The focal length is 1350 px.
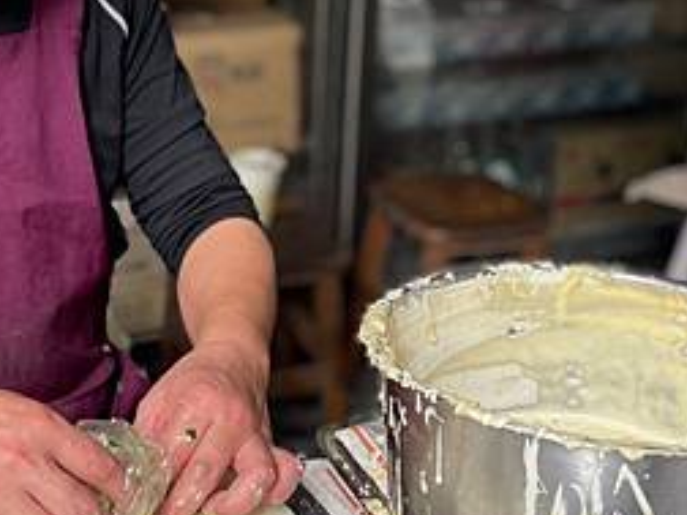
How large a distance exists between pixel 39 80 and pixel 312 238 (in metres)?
2.34

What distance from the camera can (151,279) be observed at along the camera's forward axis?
3.25 meters

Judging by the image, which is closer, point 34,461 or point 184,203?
point 34,461

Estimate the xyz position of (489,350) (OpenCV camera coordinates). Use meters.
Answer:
(0.17, 0.11, 1.61)

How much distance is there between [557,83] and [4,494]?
3759 mm

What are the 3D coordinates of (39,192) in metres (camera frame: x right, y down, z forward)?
(-0.38, -0.08, 1.65)

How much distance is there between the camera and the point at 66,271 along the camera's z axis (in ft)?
5.59

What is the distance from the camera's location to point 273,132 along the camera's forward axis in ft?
12.4

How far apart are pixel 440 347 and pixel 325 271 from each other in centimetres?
227

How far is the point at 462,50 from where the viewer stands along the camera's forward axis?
4.41 metres

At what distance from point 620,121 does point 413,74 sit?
909 mm

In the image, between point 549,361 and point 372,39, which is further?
point 372,39

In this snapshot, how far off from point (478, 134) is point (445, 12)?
514 mm

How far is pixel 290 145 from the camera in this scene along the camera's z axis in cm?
385

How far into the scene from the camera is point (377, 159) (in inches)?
174

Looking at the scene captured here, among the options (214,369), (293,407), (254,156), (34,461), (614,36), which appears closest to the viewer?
(34,461)

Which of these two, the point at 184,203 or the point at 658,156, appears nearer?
the point at 184,203

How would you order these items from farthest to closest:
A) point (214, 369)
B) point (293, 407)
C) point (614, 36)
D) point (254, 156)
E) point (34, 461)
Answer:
point (614, 36) → point (293, 407) → point (254, 156) → point (214, 369) → point (34, 461)

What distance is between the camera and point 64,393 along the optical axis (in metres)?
1.77

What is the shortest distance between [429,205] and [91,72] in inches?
82.2

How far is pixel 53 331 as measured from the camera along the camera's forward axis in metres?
1.72

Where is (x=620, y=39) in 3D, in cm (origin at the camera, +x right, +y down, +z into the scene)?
(93, -74, 473)

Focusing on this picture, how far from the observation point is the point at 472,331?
1581mm
